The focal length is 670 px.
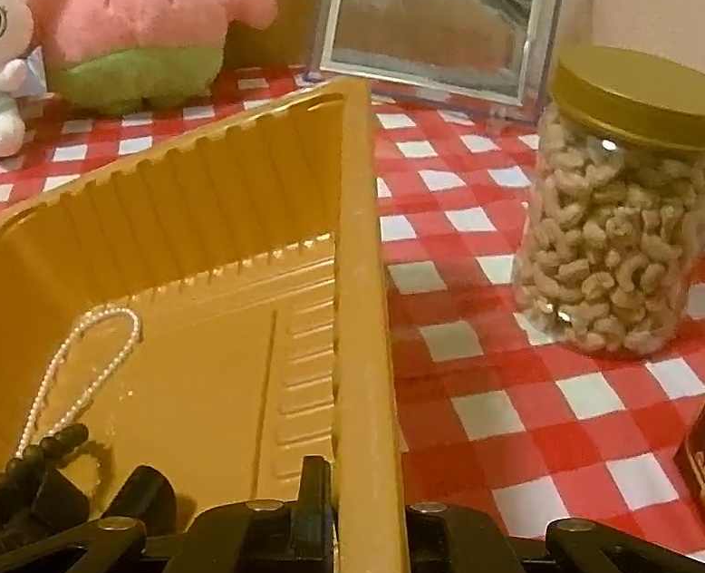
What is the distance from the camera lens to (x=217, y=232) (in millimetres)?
290

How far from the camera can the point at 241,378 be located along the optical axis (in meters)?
0.232

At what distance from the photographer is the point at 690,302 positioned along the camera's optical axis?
1.209ft

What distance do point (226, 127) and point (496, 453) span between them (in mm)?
177

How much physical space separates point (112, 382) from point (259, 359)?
0.067 m

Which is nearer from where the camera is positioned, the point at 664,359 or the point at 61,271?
the point at 61,271

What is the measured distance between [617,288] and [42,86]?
0.506 m

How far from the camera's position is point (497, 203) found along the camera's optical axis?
1.487 ft

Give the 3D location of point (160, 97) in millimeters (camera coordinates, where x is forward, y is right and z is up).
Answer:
(559, -166, 166)

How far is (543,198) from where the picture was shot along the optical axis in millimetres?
324

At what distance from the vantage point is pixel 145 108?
57.1 centimetres

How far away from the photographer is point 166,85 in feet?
1.795

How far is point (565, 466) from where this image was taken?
272 mm

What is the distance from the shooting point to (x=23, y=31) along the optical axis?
0.464 m

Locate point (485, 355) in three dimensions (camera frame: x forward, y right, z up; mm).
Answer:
(329, 65, -34)

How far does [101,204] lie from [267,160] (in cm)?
7.8

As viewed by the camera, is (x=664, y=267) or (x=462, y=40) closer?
(x=664, y=267)

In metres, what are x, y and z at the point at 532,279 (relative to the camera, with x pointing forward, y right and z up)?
(0.345, 0.094, 0.004)

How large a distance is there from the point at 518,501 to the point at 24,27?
485 millimetres

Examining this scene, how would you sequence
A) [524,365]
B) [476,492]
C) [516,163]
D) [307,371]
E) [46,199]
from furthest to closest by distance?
1. [516,163]
2. [524,365]
3. [46,199]
4. [476,492]
5. [307,371]

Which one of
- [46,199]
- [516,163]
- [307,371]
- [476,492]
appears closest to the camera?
[307,371]

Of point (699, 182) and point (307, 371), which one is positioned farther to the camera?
point (699, 182)

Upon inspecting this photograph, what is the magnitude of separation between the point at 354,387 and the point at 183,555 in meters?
0.054
